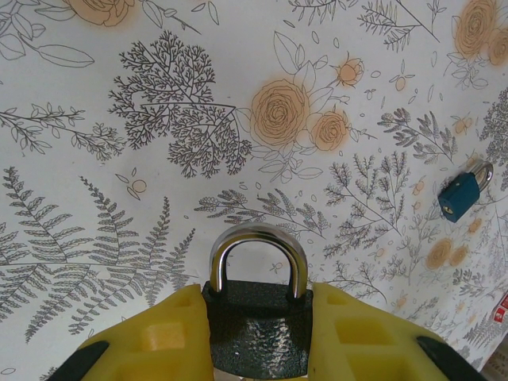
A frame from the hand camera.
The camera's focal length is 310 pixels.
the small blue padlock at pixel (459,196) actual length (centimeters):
6
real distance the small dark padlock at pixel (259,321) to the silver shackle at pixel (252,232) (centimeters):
2
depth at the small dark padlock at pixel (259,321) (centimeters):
8
